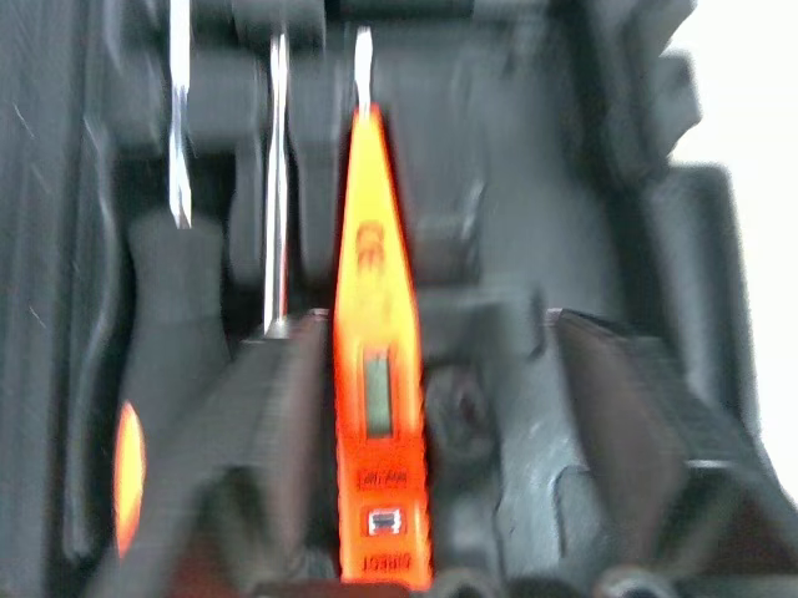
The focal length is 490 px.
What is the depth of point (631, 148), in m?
0.11
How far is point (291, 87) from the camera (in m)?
0.11
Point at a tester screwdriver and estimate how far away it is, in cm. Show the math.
Location: (378, 373)
Edges: (334, 311), (416, 307)
Size in the image = √((416 − 334)² + (311 − 307)²) = 82 px
Actual size ≈ 1.7 cm
Depth = focal length × actual size / size in the image = 490 × 1.7 / 82 = 10.2 cm
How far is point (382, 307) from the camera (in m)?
0.10
